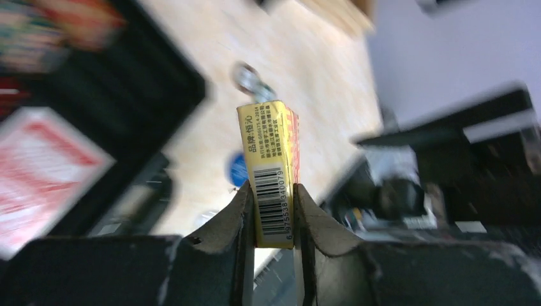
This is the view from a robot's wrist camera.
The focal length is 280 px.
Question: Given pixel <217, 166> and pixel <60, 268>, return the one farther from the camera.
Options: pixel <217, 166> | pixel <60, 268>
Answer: pixel <217, 166>

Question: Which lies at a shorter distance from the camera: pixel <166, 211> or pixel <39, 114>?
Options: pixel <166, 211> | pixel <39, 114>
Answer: pixel <39, 114>

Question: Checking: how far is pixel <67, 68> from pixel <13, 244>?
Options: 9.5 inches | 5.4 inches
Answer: 5.4 inches

